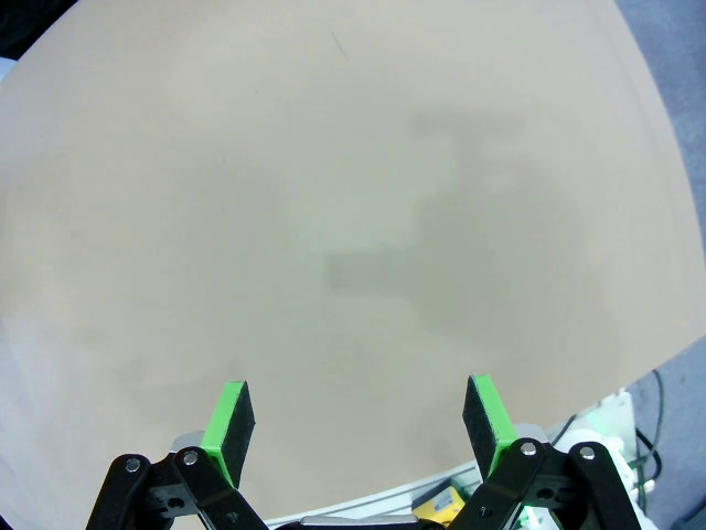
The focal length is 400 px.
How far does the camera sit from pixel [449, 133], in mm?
286 millimeters
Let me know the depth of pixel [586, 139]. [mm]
277 millimeters
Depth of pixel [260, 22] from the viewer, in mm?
277 millimeters
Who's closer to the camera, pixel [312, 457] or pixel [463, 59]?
Pixel [463, 59]
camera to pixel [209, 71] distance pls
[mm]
287 millimeters
